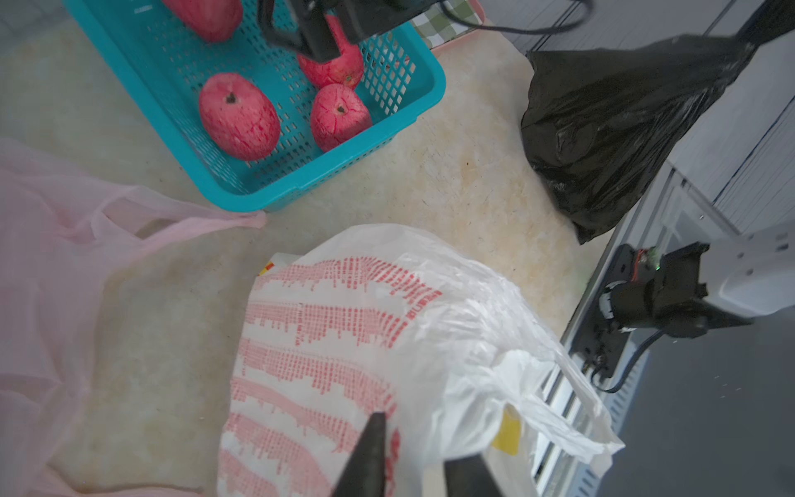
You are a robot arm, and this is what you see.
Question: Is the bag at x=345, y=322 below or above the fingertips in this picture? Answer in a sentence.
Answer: The bag at x=345, y=322 appears above the fingertips in the picture.

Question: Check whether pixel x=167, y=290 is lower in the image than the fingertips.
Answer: No.

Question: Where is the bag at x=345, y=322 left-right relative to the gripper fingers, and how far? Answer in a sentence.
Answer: The off-center distance of the bag at x=345, y=322 from the gripper centerline is 3.0 cm to the left.

